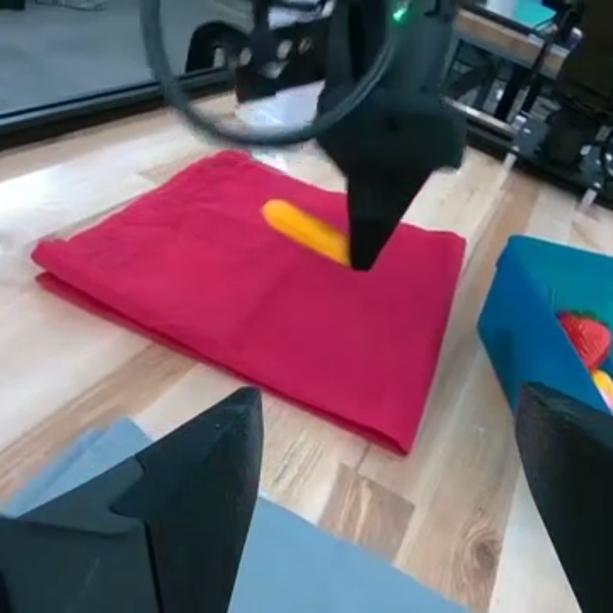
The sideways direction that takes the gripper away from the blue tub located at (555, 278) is left.
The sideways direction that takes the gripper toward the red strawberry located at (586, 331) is right.
